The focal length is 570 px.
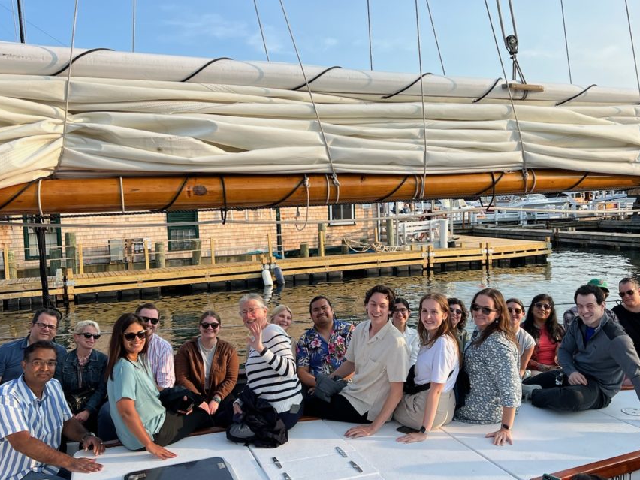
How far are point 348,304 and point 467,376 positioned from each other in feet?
45.7

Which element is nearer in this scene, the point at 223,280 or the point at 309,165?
the point at 309,165

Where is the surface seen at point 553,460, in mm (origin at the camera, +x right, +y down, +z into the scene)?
(1313, 1239, 3152)

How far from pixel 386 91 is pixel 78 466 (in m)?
3.30

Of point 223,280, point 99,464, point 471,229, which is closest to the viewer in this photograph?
point 99,464

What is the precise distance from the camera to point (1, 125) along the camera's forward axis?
344 cm

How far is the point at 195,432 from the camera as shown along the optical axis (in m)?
3.75

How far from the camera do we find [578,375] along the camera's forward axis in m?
3.95

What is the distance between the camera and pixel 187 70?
392 cm

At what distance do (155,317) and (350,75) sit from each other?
245 centimetres

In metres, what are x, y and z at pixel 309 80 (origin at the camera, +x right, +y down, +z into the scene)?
(-0.08, -1.18, 4.19)

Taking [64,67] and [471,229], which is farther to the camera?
[471,229]

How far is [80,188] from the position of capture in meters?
3.62

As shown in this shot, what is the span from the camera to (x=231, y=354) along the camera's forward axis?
454 centimetres

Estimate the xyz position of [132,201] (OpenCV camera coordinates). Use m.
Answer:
(-1.22, -0.25, 3.74)

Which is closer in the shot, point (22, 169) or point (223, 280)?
point (22, 169)

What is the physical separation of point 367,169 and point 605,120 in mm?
2308

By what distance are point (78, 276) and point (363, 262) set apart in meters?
10.4

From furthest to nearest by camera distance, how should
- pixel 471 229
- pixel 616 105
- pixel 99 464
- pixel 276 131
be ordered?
pixel 471 229 > pixel 616 105 > pixel 276 131 > pixel 99 464

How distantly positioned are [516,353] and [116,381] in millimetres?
2477

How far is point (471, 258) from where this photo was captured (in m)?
24.1

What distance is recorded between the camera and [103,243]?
73.1ft

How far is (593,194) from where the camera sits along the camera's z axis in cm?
5533
